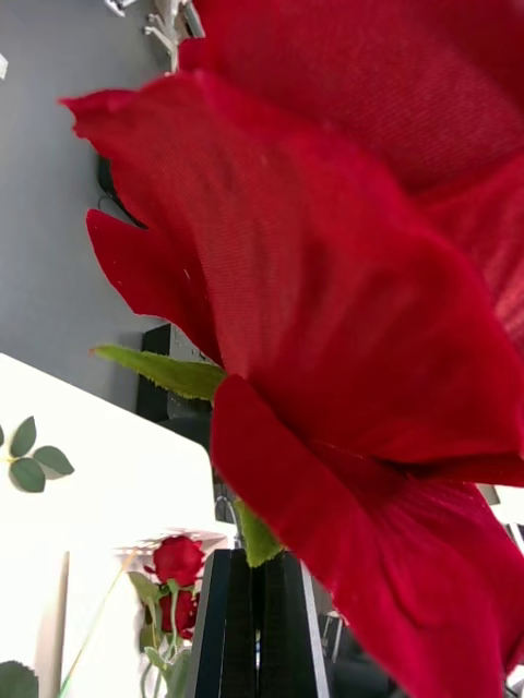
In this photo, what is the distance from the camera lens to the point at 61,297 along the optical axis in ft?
5.978

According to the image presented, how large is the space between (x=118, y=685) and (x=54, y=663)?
0.348 ft

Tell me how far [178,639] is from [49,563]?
0.237 metres

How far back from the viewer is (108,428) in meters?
0.682

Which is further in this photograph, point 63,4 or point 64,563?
point 63,4

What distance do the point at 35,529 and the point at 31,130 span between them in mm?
2047

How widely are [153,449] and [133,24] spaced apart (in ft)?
13.595

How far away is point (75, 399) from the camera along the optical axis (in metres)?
0.631

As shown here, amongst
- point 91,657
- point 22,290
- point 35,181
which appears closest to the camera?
point 91,657

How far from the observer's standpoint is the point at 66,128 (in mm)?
2209

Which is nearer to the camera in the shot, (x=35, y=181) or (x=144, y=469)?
(x=144, y=469)

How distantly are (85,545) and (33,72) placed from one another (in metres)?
2.391

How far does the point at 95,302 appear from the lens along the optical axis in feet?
6.671

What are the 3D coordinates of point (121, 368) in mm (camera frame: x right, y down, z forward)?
(-670, 92, 2080)

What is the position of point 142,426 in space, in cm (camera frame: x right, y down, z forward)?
(-21.1, 14.0, 77.1)

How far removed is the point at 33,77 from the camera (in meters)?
2.057

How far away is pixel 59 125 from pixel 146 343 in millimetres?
1187

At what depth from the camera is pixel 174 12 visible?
3.435m

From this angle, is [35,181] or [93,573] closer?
[93,573]

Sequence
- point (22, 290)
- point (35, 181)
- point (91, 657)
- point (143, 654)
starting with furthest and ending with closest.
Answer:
point (35, 181) → point (22, 290) → point (143, 654) → point (91, 657)

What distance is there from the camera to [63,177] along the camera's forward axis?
6.806 ft

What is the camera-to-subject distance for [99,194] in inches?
92.01

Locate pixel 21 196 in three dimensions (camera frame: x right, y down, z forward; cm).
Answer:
(-99.1, -63.6, 176.4)
